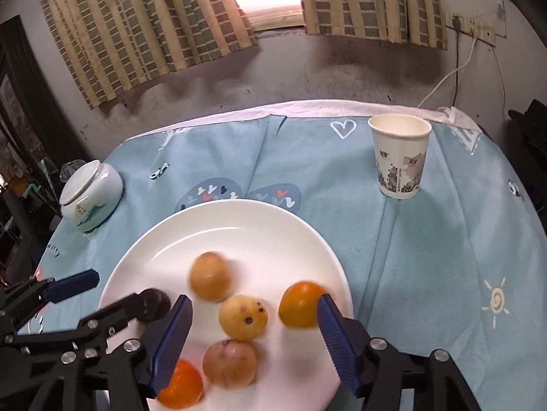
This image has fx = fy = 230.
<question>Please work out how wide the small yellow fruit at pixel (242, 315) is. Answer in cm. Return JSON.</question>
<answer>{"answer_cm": 3.8}</answer>
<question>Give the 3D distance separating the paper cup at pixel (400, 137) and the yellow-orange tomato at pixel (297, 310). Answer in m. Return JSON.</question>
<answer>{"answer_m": 0.181}</answer>
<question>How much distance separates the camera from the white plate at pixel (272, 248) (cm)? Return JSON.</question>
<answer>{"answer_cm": 22.4}</answer>
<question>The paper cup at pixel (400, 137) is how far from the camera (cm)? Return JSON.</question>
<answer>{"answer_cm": 17.2}</answer>
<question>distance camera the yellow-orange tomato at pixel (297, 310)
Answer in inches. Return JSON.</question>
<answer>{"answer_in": 6.4}</answer>
